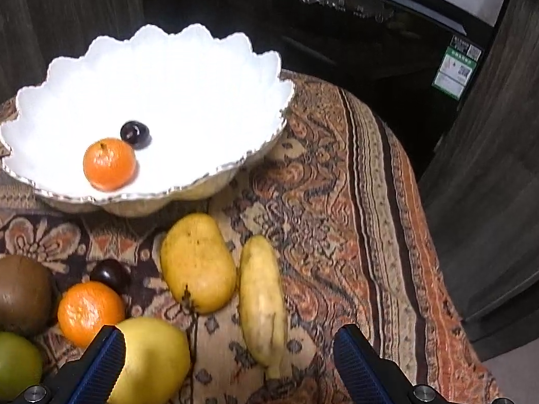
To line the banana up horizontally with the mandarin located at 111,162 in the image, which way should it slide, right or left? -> left
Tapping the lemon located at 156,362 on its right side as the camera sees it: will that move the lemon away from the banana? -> yes
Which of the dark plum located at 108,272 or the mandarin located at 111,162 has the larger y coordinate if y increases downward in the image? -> the dark plum
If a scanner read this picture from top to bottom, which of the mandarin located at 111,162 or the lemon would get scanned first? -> the mandarin
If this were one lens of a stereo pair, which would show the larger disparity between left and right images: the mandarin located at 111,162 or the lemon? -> the lemon
